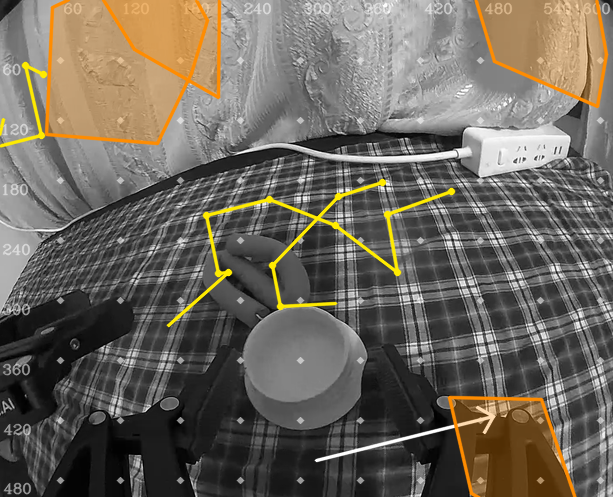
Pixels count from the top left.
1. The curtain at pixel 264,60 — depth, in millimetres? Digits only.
236
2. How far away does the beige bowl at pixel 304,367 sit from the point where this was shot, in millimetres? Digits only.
109
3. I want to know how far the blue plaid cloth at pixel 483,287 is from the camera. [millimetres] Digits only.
137
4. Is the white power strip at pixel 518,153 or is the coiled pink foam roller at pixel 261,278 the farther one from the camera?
white power strip
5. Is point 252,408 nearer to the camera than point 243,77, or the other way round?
point 252,408
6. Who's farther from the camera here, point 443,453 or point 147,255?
point 147,255
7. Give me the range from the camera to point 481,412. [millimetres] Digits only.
89
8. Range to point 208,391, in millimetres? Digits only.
79
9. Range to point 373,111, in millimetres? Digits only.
262
